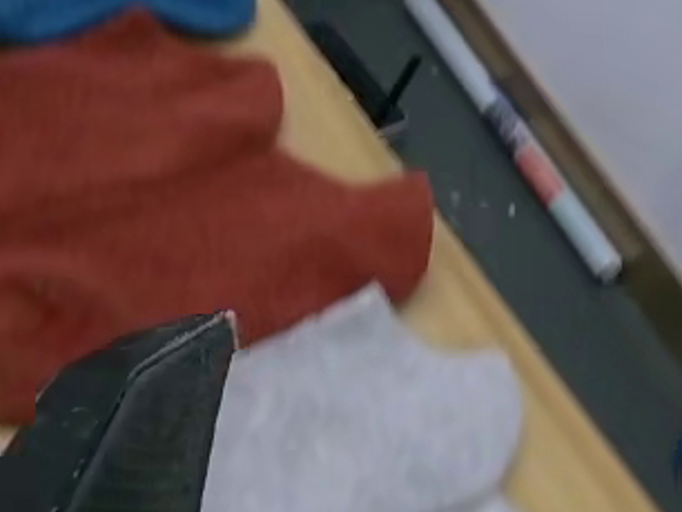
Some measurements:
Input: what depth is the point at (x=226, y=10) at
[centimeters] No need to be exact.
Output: 40 centimetres
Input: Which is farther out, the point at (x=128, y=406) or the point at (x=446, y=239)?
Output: The point at (x=446, y=239)
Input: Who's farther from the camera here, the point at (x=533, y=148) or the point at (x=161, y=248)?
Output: The point at (x=533, y=148)
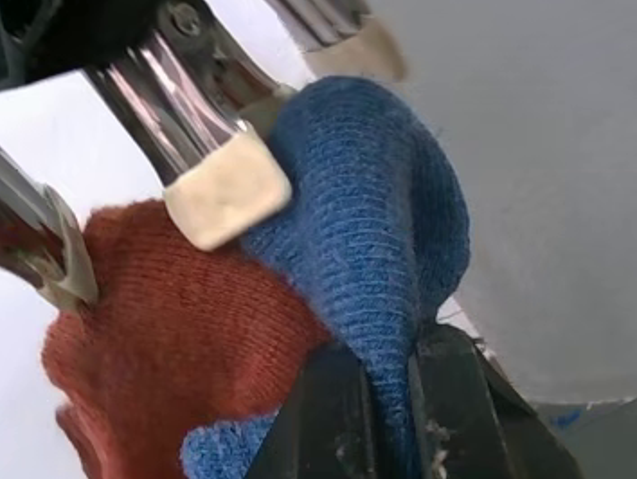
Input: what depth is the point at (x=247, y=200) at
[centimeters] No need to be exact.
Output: 11 centimetres
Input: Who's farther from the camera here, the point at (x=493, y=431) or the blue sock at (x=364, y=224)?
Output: The blue sock at (x=364, y=224)
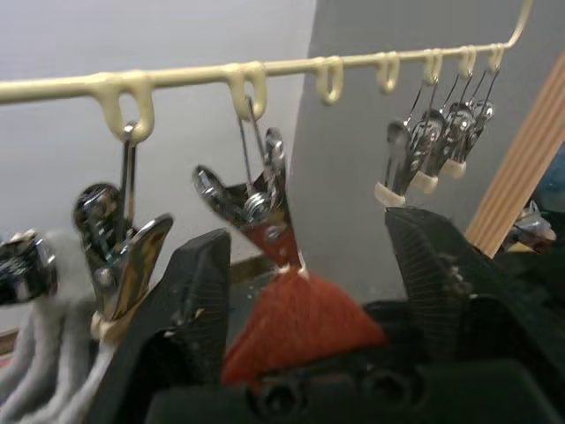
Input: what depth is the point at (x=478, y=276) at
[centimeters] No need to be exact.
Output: 7 centimetres
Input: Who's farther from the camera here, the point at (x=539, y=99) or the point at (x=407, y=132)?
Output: The point at (x=539, y=99)
